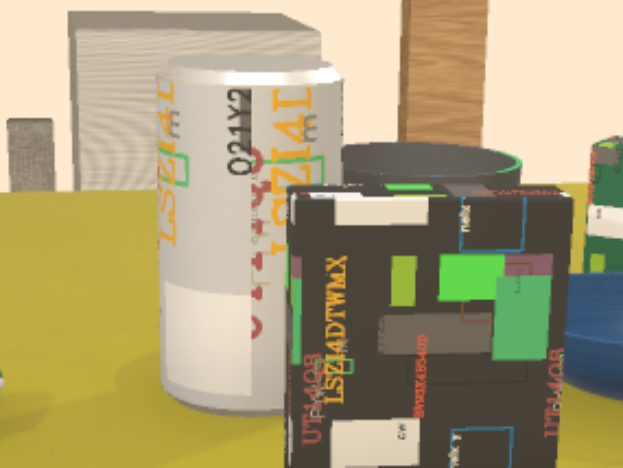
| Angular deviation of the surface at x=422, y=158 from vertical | 4 deg |
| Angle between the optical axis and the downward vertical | 78 deg |
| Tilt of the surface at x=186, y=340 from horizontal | 90 deg |
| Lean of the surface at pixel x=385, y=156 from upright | 4 deg |
